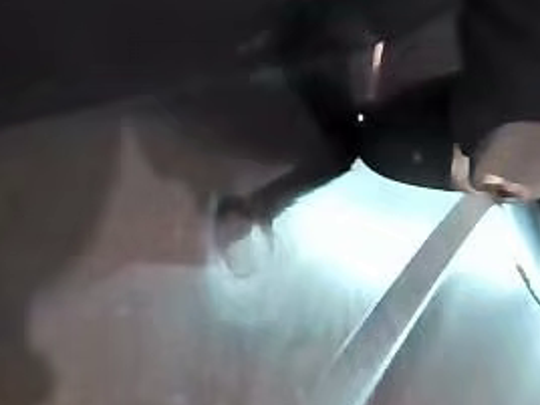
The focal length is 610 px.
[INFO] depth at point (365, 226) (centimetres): 12
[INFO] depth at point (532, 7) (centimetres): 7
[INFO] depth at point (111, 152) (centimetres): 9
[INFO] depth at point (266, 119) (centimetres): 11
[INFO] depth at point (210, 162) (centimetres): 10
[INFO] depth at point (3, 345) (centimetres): 7
